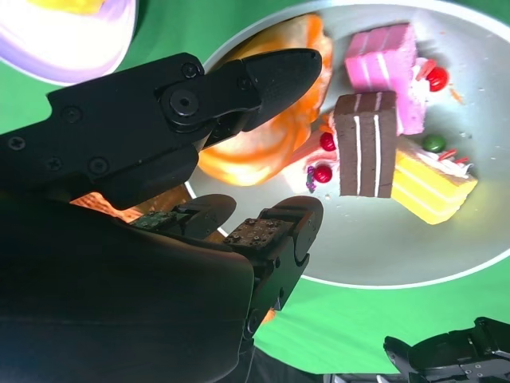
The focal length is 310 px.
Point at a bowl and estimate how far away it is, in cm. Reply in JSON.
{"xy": [372, 245], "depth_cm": 24.4}
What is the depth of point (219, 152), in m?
0.165
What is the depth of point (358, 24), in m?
0.177
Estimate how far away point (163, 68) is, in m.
0.079
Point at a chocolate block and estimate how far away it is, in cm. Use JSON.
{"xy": [363, 116], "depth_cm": 16.9}
